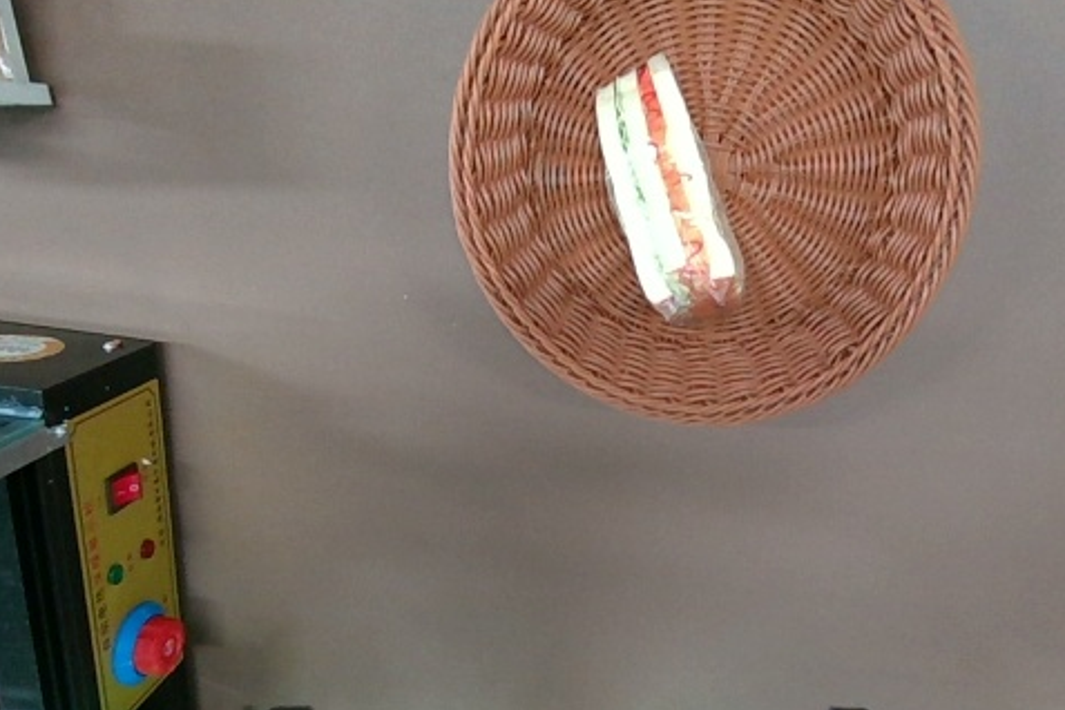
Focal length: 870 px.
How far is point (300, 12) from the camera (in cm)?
51.5
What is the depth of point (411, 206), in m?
0.55
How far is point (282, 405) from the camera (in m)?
0.61
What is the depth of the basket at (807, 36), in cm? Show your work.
Real size ≈ 29.1 cm
Edge pixels: (452, 160), (976, 160)
Size in the image = 976 - 452 = 524 px
Distance = focal length · real size / size in the image = 870 · 29.1 / 524 = 48.3 cm
